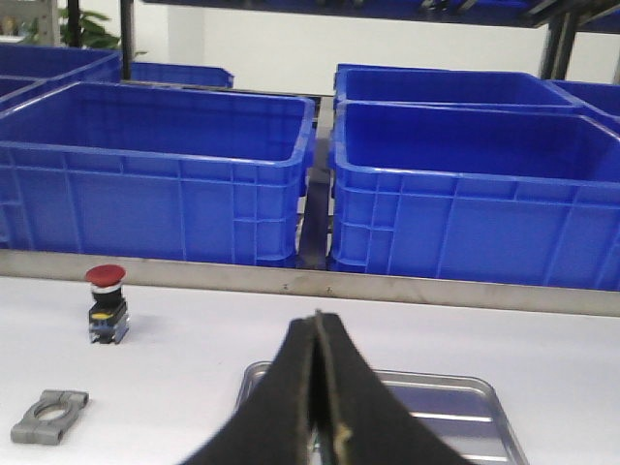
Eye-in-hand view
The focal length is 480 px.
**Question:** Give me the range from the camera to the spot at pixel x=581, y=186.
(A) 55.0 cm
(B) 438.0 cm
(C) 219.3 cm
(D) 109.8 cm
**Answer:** (A) 55.0 cm

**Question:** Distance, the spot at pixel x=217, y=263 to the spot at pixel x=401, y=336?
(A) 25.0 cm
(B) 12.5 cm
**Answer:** (A) 25.0 cm

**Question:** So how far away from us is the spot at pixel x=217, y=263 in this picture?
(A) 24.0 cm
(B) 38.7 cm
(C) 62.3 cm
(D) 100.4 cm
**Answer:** (C) 62.3 cm

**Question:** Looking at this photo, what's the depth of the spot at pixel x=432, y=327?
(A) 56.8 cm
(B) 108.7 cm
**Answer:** (A) 56.8 cm

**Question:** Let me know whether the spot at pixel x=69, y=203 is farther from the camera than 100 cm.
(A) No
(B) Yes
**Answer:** (A) No

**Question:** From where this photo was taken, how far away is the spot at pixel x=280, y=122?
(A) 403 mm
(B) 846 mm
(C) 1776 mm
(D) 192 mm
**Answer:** (B) 846 mm

